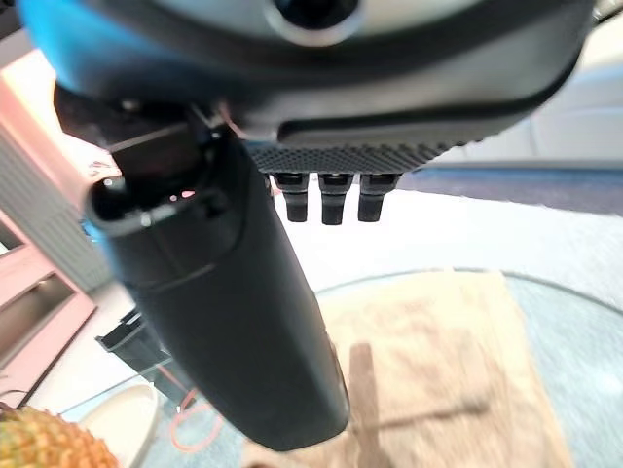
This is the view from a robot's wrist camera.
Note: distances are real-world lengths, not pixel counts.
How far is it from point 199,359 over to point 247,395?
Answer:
about 0.017 m
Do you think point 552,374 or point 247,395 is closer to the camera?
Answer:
point 247,395
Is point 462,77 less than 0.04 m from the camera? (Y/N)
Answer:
N
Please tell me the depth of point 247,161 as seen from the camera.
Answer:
about 0.063 m
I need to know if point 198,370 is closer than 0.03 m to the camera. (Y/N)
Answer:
N
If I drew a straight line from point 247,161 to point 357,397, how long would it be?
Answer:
about 0.231 m
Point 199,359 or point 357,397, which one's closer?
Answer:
point 199,359
